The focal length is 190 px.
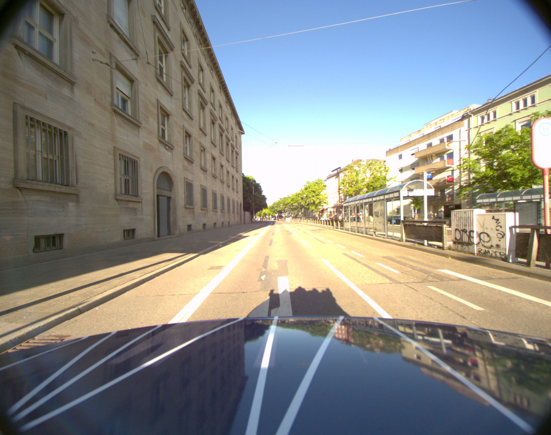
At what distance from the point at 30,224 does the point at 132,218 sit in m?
4.10

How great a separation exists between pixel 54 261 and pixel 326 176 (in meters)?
70.1

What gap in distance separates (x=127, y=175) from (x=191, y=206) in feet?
21.5

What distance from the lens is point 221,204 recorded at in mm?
25609

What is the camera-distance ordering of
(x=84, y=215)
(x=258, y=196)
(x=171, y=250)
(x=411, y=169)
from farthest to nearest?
(x=258, y=196), (x=411, y=169), (x=171, y=250), (x=84, y=215)

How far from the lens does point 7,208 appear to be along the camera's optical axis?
5344 mm

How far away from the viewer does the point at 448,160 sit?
29.7 m

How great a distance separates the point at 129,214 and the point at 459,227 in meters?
13.9

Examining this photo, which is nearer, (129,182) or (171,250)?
(171,250)

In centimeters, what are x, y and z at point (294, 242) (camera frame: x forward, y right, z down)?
(1256, 115, 148)

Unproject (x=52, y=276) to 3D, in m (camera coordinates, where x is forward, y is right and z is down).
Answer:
(5.31, -6.16, 1.56)

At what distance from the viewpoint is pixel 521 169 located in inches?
715

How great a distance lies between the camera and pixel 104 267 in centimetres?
631

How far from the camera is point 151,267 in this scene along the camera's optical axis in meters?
6.48

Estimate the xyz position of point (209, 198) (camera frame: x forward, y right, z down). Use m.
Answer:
(21.12, -7.35, -2.28)

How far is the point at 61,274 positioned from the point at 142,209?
18.8 feet

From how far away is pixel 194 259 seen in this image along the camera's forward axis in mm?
7964

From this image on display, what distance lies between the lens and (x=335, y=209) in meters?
65.0

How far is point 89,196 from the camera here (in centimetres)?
769

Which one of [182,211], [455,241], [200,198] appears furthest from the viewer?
[200,198]

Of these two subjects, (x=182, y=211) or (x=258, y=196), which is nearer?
(x=182, y=211)

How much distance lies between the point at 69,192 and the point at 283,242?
10107 mm

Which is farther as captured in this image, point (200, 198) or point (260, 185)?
point (260, 185)
